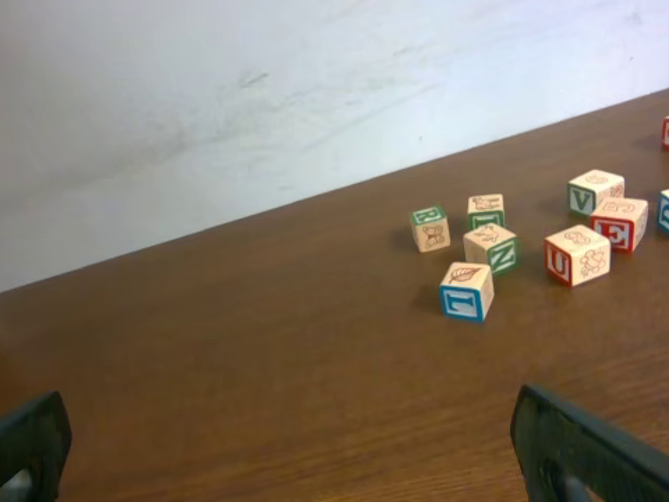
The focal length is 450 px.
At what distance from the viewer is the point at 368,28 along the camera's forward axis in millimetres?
532

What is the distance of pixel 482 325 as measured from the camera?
34.6 cm

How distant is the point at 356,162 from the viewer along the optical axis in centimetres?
61.2

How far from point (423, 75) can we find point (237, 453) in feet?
1.56

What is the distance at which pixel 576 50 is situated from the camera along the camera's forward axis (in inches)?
22.59

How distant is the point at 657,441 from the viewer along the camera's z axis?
0.25 m

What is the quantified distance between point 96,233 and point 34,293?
0.13 m

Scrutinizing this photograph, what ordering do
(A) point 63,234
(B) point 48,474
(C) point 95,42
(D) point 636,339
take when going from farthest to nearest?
(A) point 63,234
(C) point 95,42
(D) point 636,339
(B) point 48,474

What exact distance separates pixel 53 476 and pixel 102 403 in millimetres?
341

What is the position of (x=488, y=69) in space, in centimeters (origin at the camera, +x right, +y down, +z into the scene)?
(18.8, -22.3, 57.2)

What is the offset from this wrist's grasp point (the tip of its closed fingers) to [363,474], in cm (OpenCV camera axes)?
(2.6, 9.8, 17.4)

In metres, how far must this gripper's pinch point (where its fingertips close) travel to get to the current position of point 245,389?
0.27

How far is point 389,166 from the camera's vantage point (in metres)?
0.62

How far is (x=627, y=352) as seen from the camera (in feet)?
0.97

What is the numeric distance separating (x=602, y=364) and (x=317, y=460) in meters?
0.19

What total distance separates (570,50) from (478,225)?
1.001 ft

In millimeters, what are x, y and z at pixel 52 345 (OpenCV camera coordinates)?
(-320, 107, 484)

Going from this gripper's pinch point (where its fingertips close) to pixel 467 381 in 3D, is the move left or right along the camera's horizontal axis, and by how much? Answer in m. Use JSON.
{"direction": "right", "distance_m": 0.097}

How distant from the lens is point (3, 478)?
0.07 m

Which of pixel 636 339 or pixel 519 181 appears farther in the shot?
pixel 519 181

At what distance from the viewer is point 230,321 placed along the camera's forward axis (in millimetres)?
434

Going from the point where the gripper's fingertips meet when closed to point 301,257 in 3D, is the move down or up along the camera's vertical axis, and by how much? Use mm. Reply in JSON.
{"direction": "up", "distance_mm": 27}

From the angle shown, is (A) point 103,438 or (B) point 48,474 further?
(A) point 103,438

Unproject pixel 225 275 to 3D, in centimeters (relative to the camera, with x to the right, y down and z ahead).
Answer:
(-12.6, 2.8, 51.0)

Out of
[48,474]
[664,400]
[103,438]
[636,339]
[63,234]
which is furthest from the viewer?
[63,234]

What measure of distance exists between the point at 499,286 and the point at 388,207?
19.7cm

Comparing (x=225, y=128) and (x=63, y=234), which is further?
(x=63, y=234)
